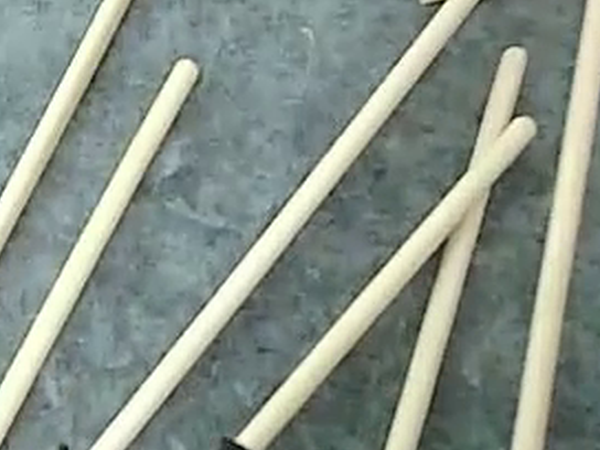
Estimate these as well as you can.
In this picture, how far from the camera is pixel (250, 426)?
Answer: 20.3 cm, roughly.
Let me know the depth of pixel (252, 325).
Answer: Around 21.3 cm.
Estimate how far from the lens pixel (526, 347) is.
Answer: The camera is 21.4 cm from pixel (526, 347).
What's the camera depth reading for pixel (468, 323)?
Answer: Pixel (468, 323) sits about 21.7 cm away.
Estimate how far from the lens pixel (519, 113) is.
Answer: It's 23.5 cm away.
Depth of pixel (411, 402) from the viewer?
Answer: 20.6 cm.
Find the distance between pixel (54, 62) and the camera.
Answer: Roughly 23.2 cm from the viewpoint.
